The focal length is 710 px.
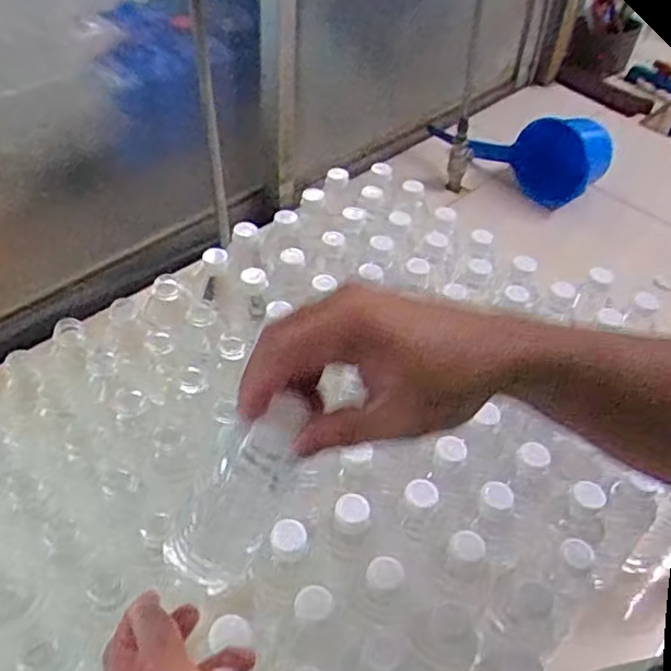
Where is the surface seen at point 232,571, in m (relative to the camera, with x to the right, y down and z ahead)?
(-0.081, 0.184, 0.552)

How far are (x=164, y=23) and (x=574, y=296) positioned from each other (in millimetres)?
1786

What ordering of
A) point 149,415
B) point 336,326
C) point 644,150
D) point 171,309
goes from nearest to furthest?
point 336,326, point 149,415, point 171,309, point 644,150

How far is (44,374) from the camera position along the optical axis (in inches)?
25.09

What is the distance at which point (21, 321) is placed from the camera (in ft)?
2.92

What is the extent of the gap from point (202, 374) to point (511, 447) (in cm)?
29.1

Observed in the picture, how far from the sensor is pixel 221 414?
619mm

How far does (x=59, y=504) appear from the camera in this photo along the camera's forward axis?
56.1 cm

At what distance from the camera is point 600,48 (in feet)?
4.96

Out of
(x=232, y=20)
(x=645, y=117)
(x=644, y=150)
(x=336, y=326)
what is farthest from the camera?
(x=645, y=117)

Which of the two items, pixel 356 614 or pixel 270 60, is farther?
pixel 270 60

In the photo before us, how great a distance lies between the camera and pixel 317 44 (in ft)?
3.09

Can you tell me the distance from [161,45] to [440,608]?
194.2cm

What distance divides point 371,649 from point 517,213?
796 mm

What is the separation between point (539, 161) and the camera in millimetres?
1116

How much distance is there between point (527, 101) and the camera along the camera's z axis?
1379 mm

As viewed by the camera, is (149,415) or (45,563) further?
(149,415)

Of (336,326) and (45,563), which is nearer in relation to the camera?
(336,326)

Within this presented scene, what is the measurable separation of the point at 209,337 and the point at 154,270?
35.7 centimetres

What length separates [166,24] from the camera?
2.11 metres

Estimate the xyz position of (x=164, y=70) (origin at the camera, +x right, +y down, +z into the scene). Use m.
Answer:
(-0.493, -0.764, 2.039)

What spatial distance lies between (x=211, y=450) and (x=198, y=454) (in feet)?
0.04

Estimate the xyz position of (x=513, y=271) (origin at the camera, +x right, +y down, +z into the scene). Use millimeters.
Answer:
(195, -70, 777)
